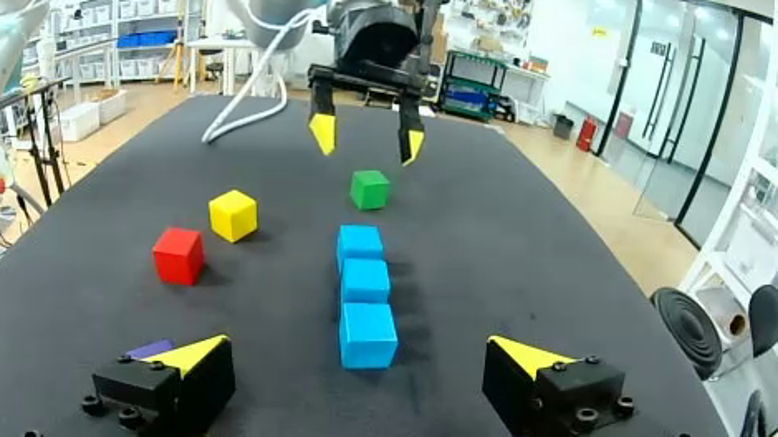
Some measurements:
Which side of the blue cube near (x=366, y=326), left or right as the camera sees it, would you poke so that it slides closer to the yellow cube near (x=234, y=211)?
Right
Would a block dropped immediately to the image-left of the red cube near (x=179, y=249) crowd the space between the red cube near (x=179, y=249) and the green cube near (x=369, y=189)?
No
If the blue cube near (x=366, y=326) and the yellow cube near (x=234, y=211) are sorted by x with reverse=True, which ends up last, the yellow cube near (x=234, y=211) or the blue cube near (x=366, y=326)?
The yellow cube
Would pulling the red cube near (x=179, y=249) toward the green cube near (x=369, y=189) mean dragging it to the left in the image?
No
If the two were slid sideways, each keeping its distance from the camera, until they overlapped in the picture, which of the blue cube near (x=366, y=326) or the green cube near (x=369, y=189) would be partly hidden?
The green cube
